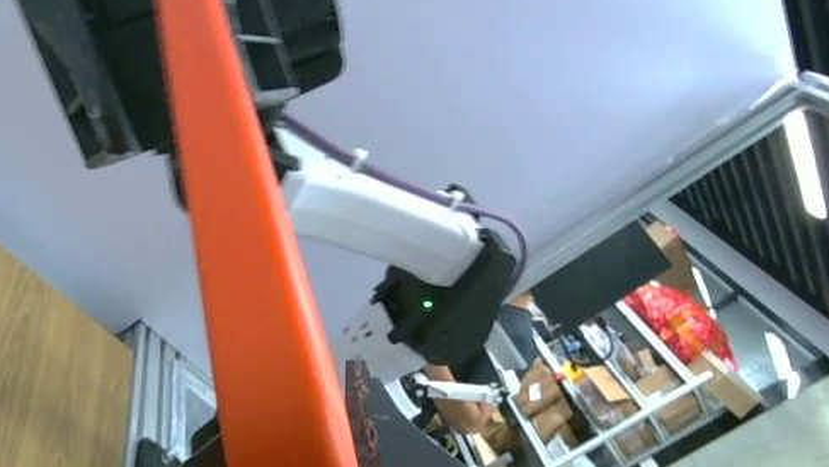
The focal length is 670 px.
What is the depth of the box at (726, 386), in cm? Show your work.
Real size ≈ 40.7 cm
Endpoints: (697, 358), (751, 410)
Size in pixels = sqrt((751 - 697)^2 + (410 - 358)^2) = 75 px
Distance from the camera = focal length * real size / size in pixels = 670 * 40.7 / 75 = 363.6 cm
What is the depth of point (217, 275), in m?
0.08
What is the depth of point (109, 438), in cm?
71.6
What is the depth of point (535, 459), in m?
3.96
